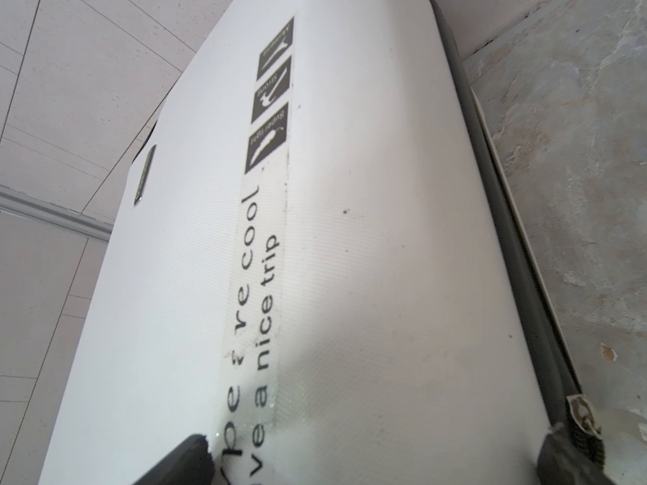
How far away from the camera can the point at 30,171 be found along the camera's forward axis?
66.4cm

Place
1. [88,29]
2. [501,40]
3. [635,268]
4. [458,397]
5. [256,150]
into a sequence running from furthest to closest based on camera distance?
[88,29]
[501,40]
[635,268]
[256,150]
[458,397]

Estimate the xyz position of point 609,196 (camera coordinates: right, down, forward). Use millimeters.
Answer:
(210, -32, 223)

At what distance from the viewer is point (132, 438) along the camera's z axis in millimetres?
143

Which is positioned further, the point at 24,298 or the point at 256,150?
the point at 24,298

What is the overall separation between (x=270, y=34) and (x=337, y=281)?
149 mm

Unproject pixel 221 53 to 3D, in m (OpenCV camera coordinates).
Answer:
(-0.065, -0.116, 0.239)

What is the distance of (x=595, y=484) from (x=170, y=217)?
210 millimetres

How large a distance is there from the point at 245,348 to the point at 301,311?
0.077 ft

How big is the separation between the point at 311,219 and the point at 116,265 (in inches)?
8.07

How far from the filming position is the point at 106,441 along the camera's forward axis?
16.7 cm

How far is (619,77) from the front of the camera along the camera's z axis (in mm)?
245

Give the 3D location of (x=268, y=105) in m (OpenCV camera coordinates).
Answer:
(-0.023, -0.056, 0.157)

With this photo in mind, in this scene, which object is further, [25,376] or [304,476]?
[25,376]

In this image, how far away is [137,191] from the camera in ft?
0.912

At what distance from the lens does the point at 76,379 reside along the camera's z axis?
25.3 centimetres

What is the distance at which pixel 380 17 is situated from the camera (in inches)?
5.52

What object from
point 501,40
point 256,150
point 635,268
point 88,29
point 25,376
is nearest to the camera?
point 256,150

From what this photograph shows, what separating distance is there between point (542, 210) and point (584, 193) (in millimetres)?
30

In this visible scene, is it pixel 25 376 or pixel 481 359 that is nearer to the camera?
pixel 481 359

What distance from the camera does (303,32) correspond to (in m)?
0.160

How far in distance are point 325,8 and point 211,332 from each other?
139 millimetres

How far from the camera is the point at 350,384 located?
84 millimetres
